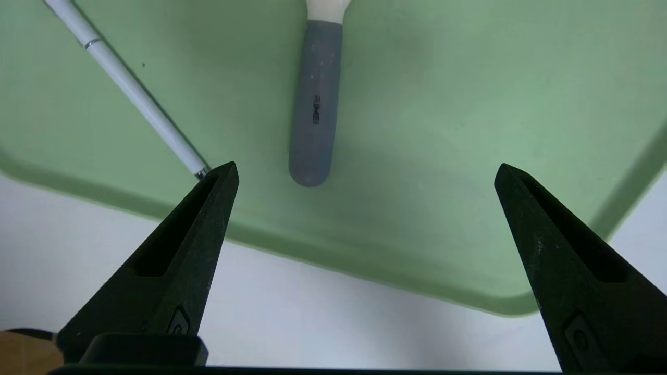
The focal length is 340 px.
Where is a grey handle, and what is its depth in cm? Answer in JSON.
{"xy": [316, 104], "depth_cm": 16.8}
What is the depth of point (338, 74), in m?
0.168
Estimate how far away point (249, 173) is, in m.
0.204
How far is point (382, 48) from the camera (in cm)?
17.6
